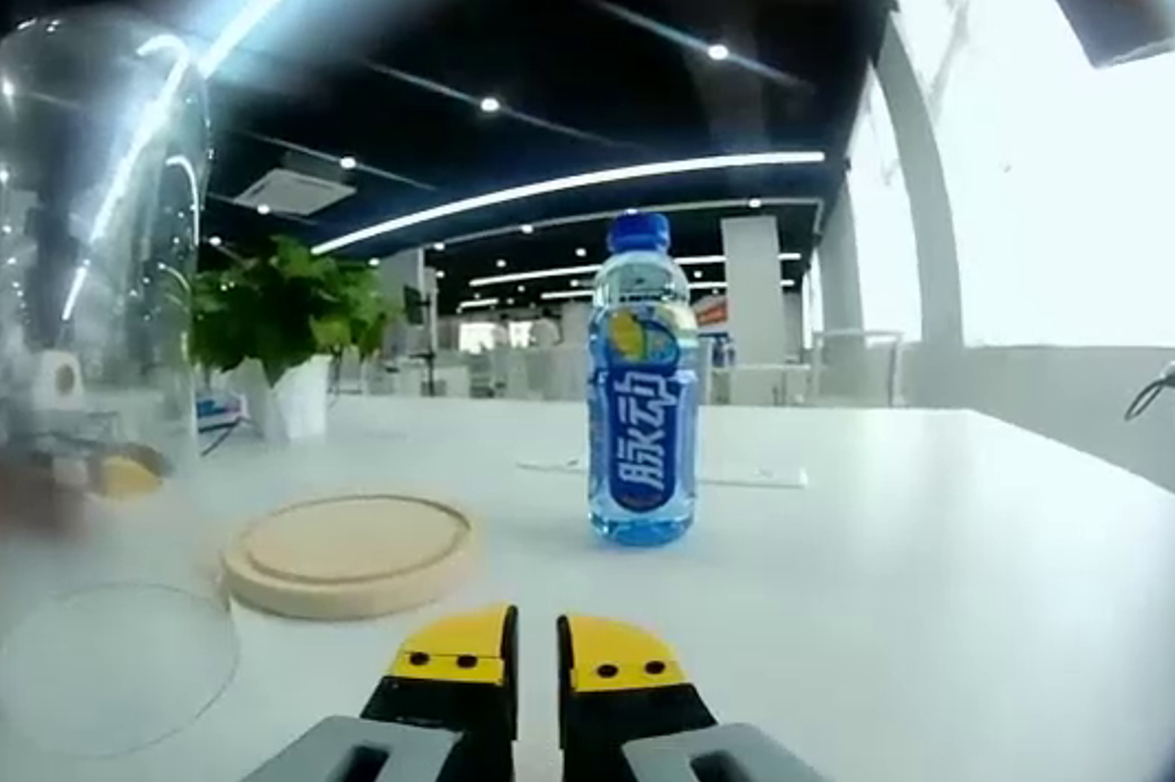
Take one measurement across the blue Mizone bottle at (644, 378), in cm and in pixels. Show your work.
Real size ≈ 6.8 cm
Edges: (589, 378), (699, 378)
Size in pixels = 699 - 589 = 110 px
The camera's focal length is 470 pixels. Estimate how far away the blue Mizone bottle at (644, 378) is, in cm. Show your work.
Distance = focal length · real size / size in pixels = 470 · 6.8 / 110 = 29.1 cm
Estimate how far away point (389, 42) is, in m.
2.23
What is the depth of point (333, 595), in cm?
18.9
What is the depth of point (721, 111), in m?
2.92
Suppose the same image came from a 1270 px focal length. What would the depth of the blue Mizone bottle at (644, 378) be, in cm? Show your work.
Distance = focal length · real size / size in pixels = 1270 · 6.8 / 110 = 78.5 cm
